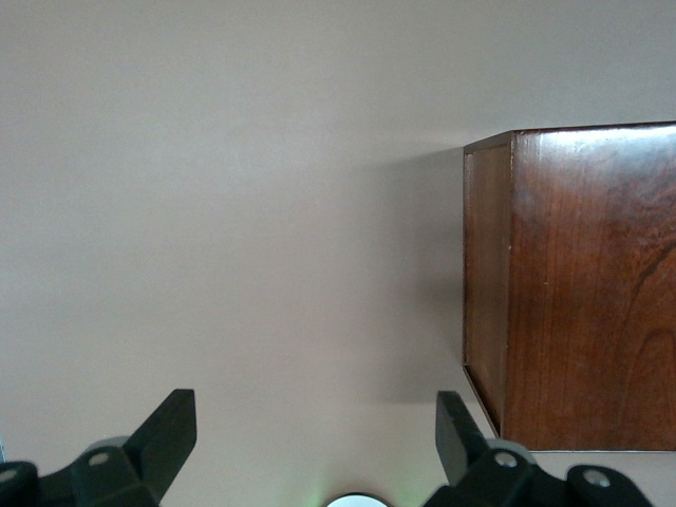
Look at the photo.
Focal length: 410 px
- How much approach distance remains between the fingertips and the dark reddish-brown box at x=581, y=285?
[a] 24.6 cm [b] 12.4 cm [c] 48.6 cm [d] 6.3 cm
- a
- If I want the fingers aimed exactly at the dark reddish-brown box, how do I shift them without going forward?
[a] left 25.1 cm / up 1.3 cm [b] right 25.1 cm / up 1.3 cm
- b
